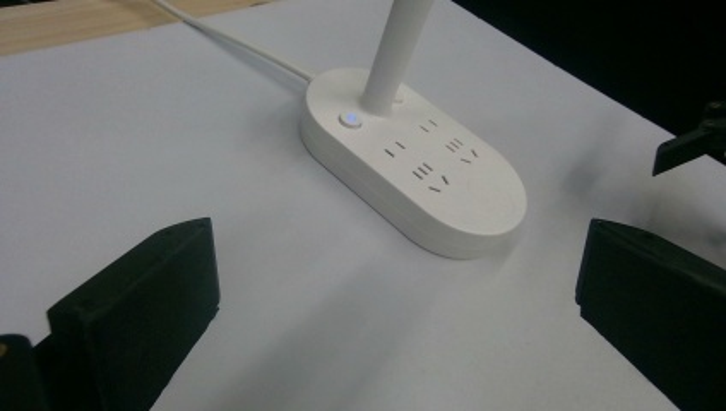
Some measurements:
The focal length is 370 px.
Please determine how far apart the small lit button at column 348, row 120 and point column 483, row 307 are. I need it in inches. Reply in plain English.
The distance is about 5.8 inches.
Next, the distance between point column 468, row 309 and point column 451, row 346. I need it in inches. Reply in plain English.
~1.1 inches
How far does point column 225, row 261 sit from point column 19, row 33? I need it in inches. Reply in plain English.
About 10.5 inches, straight-line.
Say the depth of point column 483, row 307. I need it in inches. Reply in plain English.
Estimated at 9.0 inches.
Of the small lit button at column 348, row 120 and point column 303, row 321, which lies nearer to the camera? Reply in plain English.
The nearer one is point column 303, row 321.
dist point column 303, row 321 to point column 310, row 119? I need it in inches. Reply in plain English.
Around 5.2 inches, point to point.
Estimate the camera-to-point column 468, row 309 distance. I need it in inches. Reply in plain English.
Somewhere near 8.9 inches.
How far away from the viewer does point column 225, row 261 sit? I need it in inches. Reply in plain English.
I'd estimate 8.0 inches.
